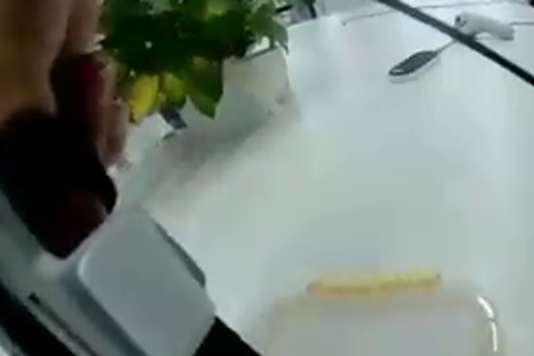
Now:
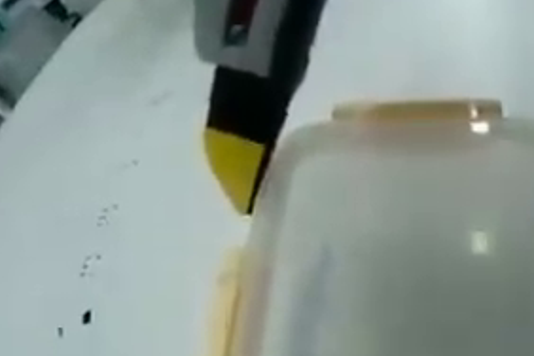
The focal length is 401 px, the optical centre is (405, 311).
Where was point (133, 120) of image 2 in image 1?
hidden
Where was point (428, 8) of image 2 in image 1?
[268, 251]
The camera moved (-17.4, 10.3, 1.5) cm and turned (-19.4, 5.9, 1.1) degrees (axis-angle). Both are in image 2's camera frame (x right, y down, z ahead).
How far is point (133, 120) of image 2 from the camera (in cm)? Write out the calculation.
In image 1: hidden, so can't triangulate
Depth ≈ 28.0 cm
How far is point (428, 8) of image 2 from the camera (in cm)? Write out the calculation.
In image 1: (268, 251)
Lens distortion: too large to triangulate
Depth ≈ 26.9 cm
